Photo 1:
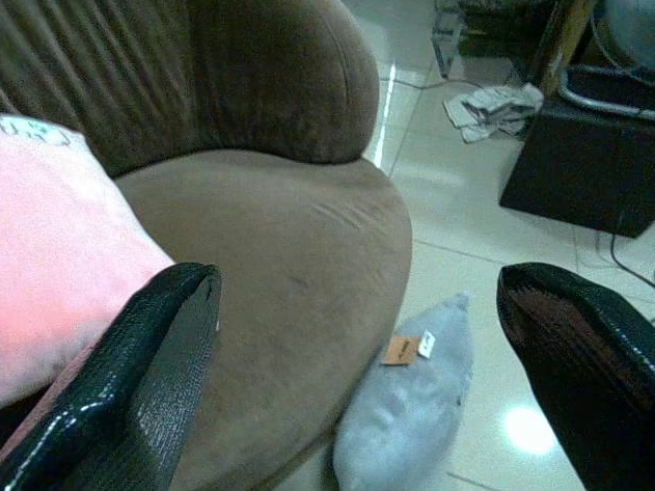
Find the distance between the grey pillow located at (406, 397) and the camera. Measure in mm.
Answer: roughly 457 millimeters
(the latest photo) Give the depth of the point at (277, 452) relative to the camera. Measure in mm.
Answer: roughly 430 millimeters
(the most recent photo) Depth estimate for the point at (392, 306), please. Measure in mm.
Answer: roughly 548 millimeters
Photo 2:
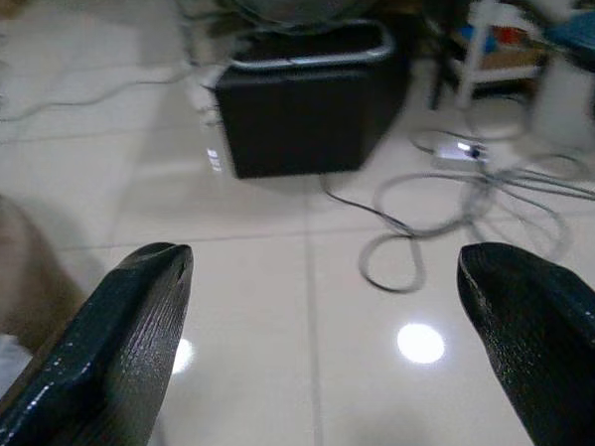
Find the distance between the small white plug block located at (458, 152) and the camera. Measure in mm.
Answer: roughly 1066 millimeters
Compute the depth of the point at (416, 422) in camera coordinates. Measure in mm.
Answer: roughly 702 millimeters
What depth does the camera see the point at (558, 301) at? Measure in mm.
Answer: roughly 67 millimeters
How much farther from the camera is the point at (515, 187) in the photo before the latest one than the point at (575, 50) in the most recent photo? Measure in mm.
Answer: 221 millimeters
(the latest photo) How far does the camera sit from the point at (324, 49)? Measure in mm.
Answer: roughly 925 millimeters
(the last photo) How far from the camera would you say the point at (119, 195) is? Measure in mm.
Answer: roughly 1159 millimeters
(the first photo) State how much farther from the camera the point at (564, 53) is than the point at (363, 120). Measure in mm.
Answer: roughly 623 millimeters
